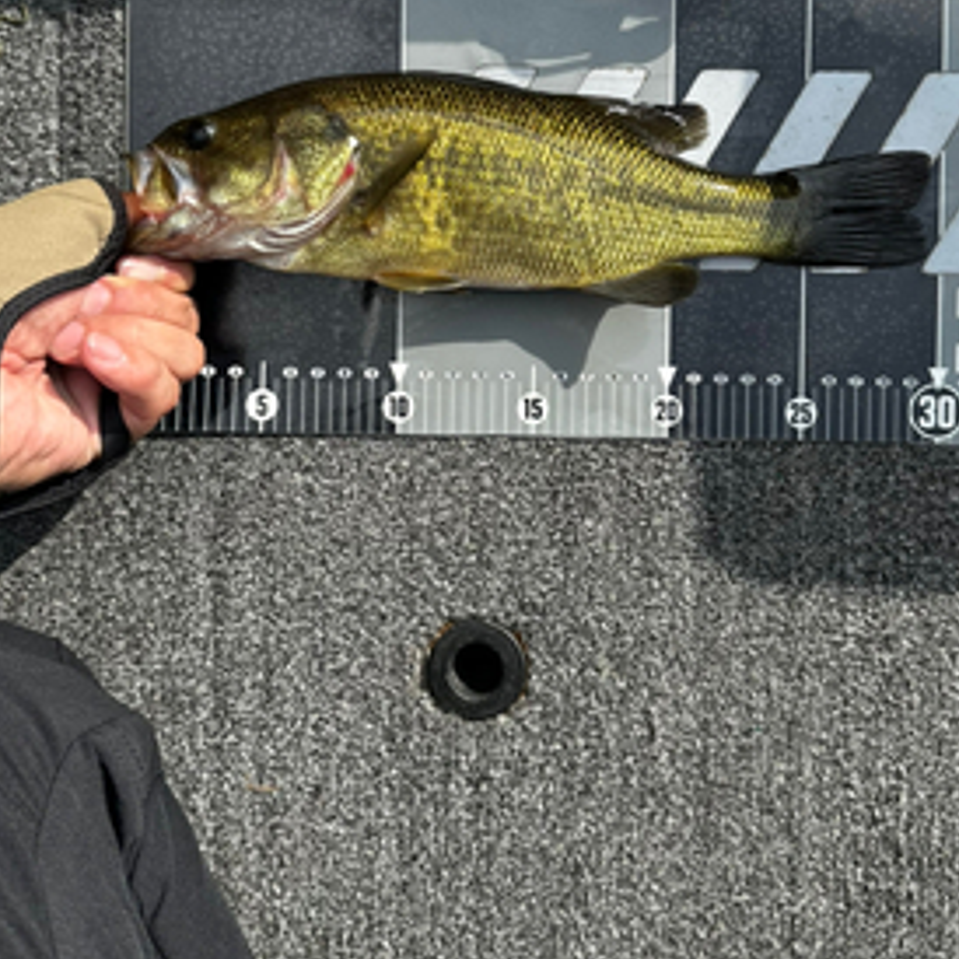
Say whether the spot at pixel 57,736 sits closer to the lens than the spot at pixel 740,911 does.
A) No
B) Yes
B)
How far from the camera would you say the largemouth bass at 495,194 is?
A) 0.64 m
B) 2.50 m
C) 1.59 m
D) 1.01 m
A)
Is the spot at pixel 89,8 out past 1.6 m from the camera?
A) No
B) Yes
A)
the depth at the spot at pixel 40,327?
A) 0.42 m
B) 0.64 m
B)
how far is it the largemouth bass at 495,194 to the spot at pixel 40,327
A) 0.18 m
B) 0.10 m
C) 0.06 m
A)
